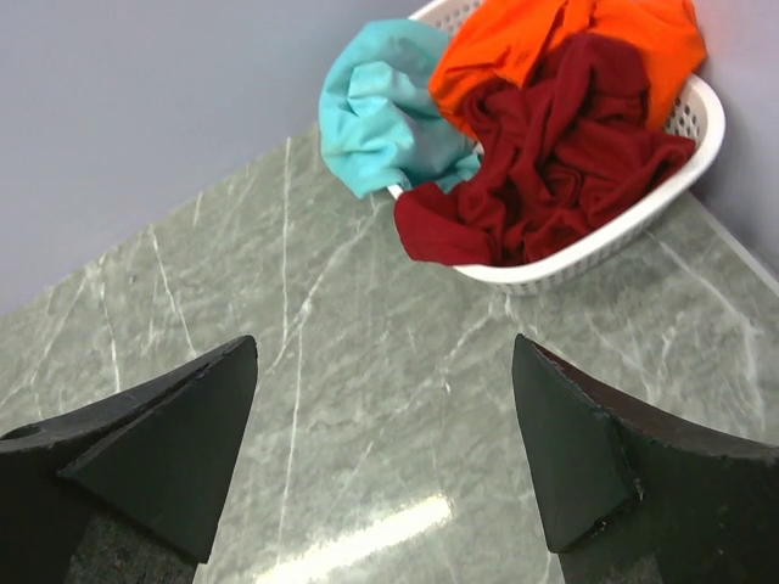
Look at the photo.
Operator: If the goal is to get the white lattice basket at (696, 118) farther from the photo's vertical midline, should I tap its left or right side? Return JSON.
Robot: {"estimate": "left"}
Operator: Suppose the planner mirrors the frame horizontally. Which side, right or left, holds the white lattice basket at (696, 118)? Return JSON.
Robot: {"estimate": "left"}
